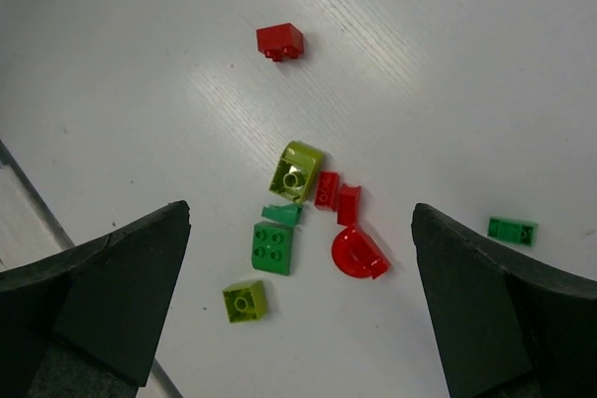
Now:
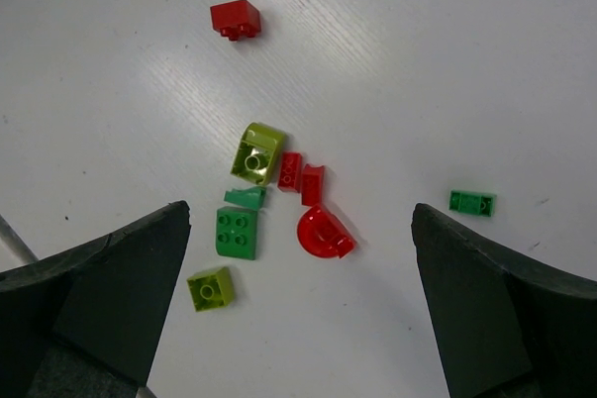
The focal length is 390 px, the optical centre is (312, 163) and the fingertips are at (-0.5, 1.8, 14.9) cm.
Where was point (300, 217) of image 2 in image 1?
[335, 236]
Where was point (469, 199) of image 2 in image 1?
[509, 227]
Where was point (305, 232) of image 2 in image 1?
[339, 251]
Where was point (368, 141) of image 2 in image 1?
[406, 163]
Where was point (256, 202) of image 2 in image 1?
[293, 219]
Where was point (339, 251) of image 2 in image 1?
[372, 272]
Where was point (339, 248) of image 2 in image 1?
[372, 269]
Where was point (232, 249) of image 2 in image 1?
[267, 264]
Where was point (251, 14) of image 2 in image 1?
[295, 37]
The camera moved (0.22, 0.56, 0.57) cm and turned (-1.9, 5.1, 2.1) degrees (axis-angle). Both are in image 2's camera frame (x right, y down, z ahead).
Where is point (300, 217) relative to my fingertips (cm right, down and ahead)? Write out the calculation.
Match in image 1: (335, 236)
Lens distortion: small
With the camera's turn undone = (335, 236) rotated by (1.9, -5.1, -2.1) degrees = (303, 222)
Disparity in y = 222 - 217 = 5 px, too small to triangulate
Depth ≈ 34.6 cm
Right of the camera = (x - centre x) × depth / focal length = (300 - 312) × 34.6 / 390 = -1.1 cm
Down from the camera = (y - centre y) × depth / focal length = (217 - 163) × 34.6 / 390 = 4.8 cm
Offset = (right, down, depth) - fingertips = (-1.1, 4.8, 34.6) - (-0.5, 1.8, 14.9) = (-0.6, 3.0, 19.7) cm
Between the fingers? no
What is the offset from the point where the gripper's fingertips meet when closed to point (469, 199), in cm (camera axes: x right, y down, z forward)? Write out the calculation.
Match in image 1: (509, 227)
Lens distortion: small
With the camera's turn undone = (509, 227) rotated by (1.9, -5.1, -2.1) degrees = (468, 205)
Disparity in y = 205 - 199 = 6 px, too small to triangulate
Depth ≈ 30.1 cm
Right of the camera = (x - centre x) × depth / focal length = (469 - 312) × 30.1 / 390 = 12.1 cm
Down from the camera = (y - centre y) × depth / focal length = (199 - 163) × 30.1 / 390 = 2.8 cm
Offset = (right, down, depth) - fingertips = (12.1, 2.8, 30.1) - (-0.5, 1.8, 14.9) = (12.6, 1.0, 15.2) cm
Between the fingers? no
